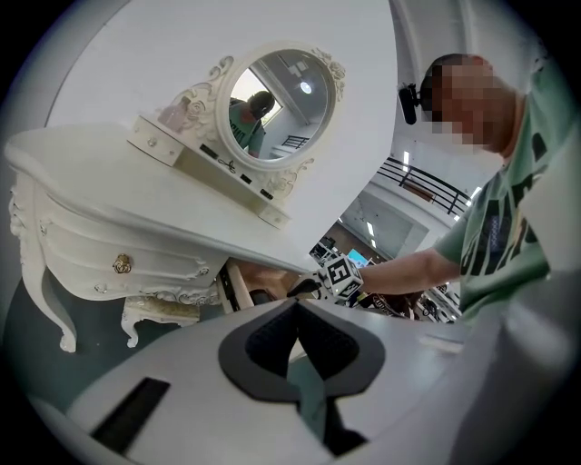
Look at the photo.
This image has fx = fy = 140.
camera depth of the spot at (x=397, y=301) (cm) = 84.4
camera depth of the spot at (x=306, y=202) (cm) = 90.3
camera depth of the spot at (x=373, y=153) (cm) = 102.5
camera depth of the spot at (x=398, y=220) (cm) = 310.5
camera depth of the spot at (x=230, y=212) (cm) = 40.5
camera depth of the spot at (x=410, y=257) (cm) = 30.0
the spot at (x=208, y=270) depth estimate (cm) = 27.4
